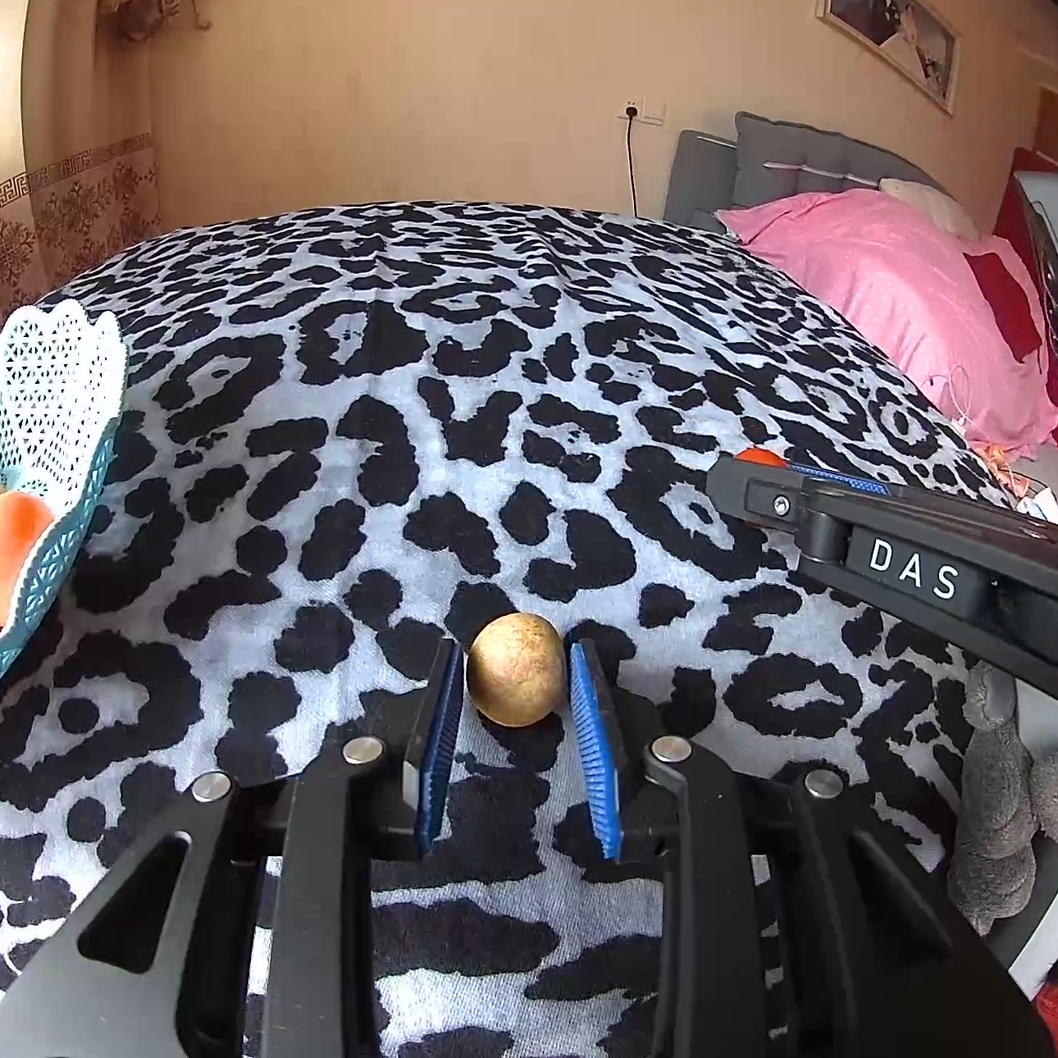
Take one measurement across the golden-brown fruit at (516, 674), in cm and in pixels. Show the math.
True span ≈ 2.7 cm
Edges: (510, 614), (522, 727)
Span in the image = sqrt((522 - 510)^2 + (727 - 614)^2) = 114 px
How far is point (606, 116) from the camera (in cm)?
119.6
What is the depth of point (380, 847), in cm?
6.4
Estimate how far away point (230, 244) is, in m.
0.33
